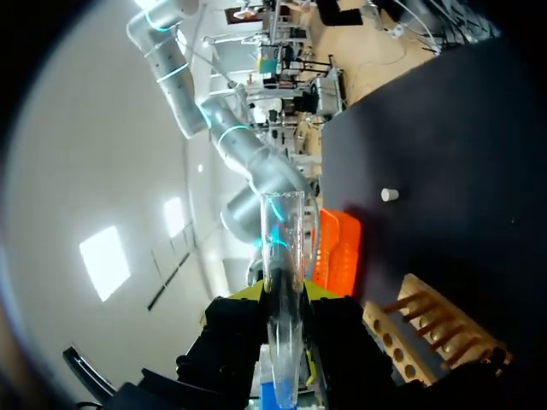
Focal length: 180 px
the point at x=151, y=188 distance from viewpoint - 2.14 m
the point at x=170, y=294 distance from viewpoint - 2.31 m
the point at x=179, y=216 distance from viewpoint - 3.00 m
